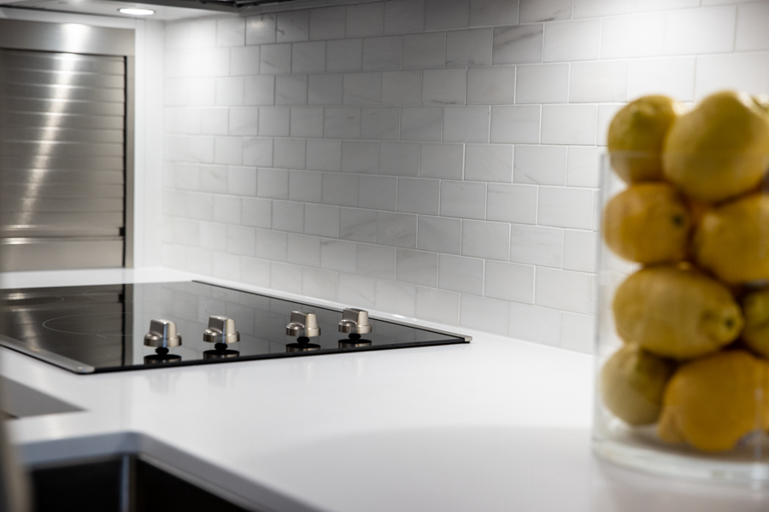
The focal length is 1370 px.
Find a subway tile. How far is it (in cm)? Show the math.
Position in the image: (701, 31)
Edges: (665, 37), (735, 24)
Size in the image = √((735 − 665)² + (37 − 24)²) = 71 px
True size ≈ 10.5 cm
Depth = focal length × true size / size in the image = 1370 × 10.5 / 71 = 202.6 cm
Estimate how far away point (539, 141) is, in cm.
226.1
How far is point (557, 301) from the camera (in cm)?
225.2
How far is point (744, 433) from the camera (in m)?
1.44
